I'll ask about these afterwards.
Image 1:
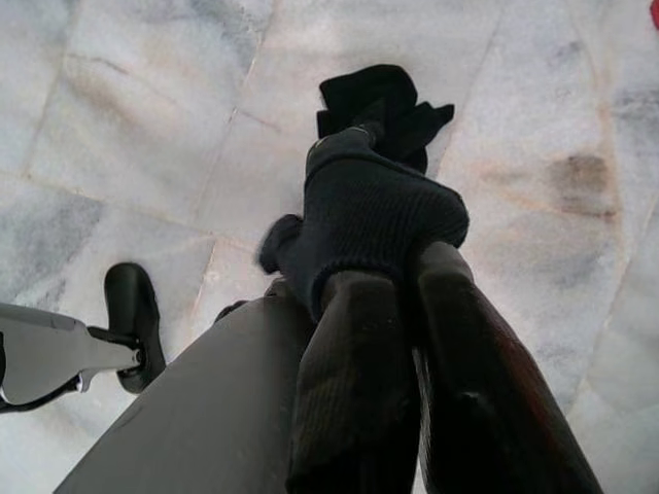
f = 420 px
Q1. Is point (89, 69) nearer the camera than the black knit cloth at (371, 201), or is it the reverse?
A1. the black knit cloth at (371, 201)

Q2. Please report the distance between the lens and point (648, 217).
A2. about 61.7cm

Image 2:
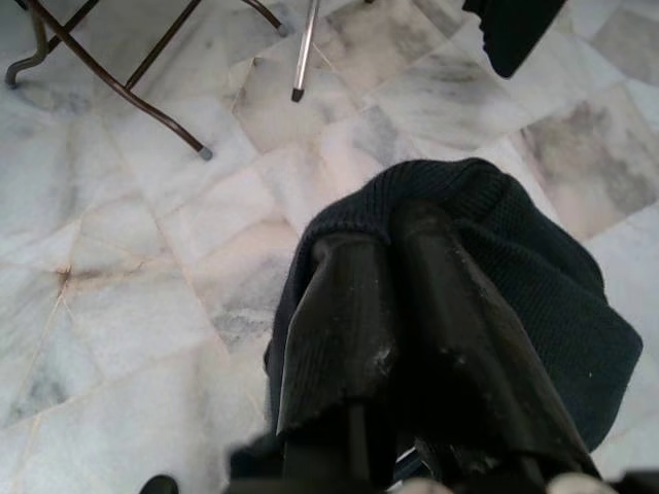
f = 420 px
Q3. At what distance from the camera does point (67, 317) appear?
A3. about 82.3cm

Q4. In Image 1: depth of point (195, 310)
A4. about 62.6cm

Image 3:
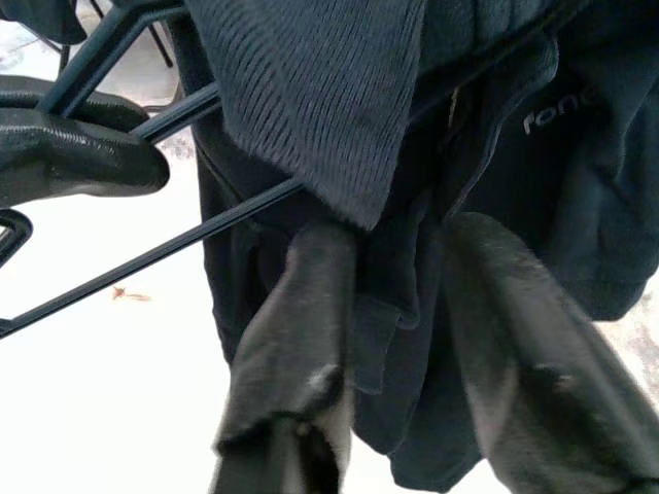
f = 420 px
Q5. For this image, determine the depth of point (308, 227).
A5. about 8.7cm

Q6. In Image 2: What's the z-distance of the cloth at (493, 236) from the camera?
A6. about 9.7cm

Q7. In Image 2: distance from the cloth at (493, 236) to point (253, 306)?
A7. about 76.1cm

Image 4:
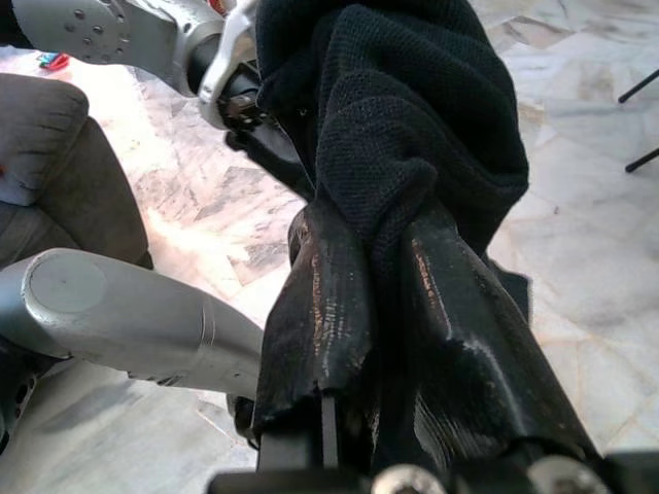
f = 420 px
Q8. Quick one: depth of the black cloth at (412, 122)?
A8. about 8.4cm

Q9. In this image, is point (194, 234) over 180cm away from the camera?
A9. nope

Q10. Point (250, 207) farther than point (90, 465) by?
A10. about 36.3cm

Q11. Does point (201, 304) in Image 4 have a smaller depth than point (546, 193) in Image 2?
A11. yep

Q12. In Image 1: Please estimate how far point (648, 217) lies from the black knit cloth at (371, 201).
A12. about 69.5cm

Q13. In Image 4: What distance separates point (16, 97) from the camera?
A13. about 79.3cm

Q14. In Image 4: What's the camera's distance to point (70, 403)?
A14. about 92.3cm

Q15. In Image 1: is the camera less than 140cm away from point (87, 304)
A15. yep

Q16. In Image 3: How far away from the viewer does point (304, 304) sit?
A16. about 6.3cm

